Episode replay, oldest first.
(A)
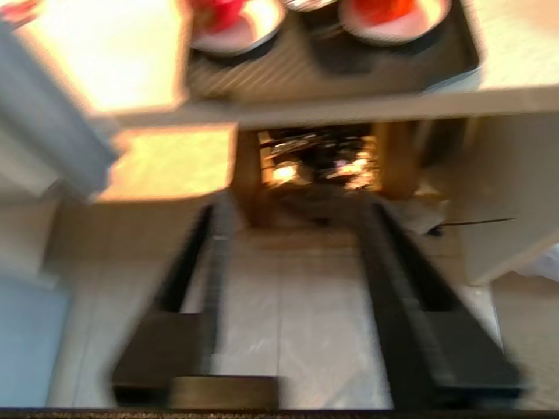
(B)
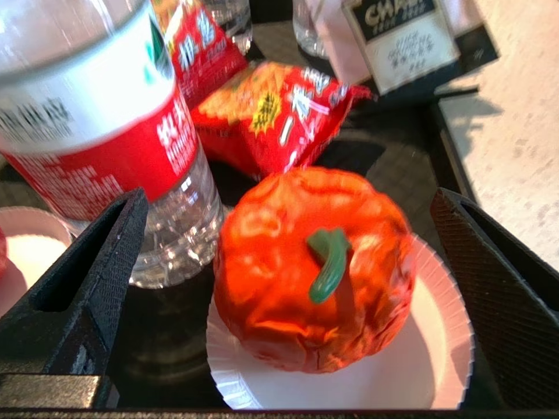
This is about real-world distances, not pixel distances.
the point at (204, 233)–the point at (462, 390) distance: 0.132 meters.
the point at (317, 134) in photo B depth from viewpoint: 0.215 meters.
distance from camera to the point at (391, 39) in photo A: 0.422 meters.
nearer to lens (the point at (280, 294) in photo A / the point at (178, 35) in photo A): The point at (178, 35) in photo A.
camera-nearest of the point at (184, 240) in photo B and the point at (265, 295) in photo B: The point at (265, 295) in photo B.
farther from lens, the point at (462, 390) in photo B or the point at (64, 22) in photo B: The point at (462, 390) in photo B.
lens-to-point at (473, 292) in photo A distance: 1.156 meters.
